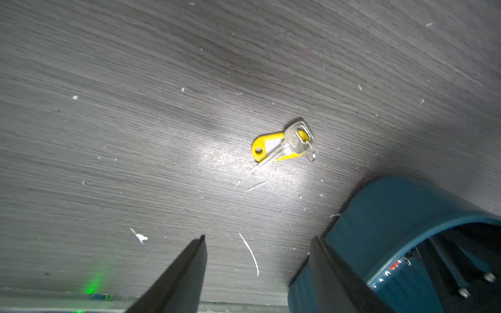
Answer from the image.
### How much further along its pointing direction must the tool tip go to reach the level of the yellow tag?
2.7 in

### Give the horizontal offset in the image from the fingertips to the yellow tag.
right: 0.4 in

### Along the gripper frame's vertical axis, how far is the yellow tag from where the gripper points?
up: 1.2 in

